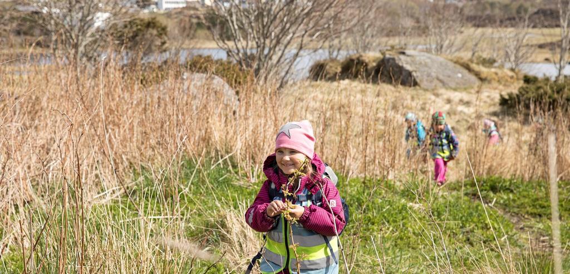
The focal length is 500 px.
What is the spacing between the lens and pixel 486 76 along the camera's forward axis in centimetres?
1658

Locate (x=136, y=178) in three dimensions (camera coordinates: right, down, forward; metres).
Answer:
(-1.30, 0.36, 4.40)

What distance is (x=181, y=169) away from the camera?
14.2 feet

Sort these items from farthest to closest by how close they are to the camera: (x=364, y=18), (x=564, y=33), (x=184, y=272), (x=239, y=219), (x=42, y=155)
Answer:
(x=364, y=18) → (x=564, y=33) → (x=42, y=155) → (x=239, y=219) → (x=184, y=272)

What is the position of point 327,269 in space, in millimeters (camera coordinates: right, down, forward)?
(190, 591, 2234)

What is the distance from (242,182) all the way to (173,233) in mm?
1558

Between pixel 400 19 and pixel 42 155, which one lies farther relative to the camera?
pixel 400 19

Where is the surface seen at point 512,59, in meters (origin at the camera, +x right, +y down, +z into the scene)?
(10.13, -3.43, 22.36)

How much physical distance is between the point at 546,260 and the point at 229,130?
3.12m

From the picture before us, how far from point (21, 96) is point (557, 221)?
168 inches

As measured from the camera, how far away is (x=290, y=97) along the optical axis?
22.7 ft

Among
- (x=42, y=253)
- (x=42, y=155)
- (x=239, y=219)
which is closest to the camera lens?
(x=42, y=253)

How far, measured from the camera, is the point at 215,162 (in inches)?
193

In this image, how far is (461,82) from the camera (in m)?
15.8

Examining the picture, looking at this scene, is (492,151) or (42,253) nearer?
(42,253)

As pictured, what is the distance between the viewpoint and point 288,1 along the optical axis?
26.1ft

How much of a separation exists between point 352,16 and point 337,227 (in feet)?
29.7

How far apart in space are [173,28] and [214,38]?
10096 millimetres

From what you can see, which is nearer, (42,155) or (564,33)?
(42,155)

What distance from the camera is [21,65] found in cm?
563

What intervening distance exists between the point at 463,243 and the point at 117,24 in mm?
12496

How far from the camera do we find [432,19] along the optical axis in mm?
24141

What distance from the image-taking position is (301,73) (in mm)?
8312
